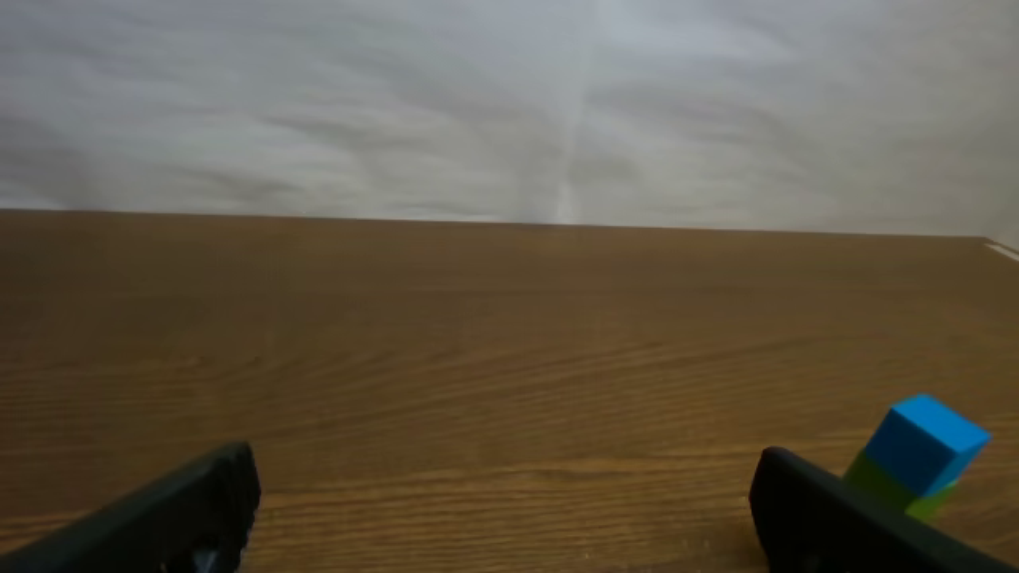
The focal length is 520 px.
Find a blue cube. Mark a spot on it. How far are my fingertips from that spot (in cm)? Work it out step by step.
Where the fingertips would meet: pixel (500, 477), depth ≈ 9.7 cm
Blue cube: pixel (927, 443), depth ≈ 22.7 cm
Forward = object depth - fingertip depth = 22.7 - 9.7 = 13.0 cm
Right of the fingertips ≈ 18.9 cm
Down from the fingertips ≈ 3.3 cm
Distance = √(forward² + right² + down²) = √(13.0² + 18.9² + 3.3²) = 23.2 cm
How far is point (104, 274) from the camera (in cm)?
45.2
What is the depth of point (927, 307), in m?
0.61
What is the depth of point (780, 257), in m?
0.69
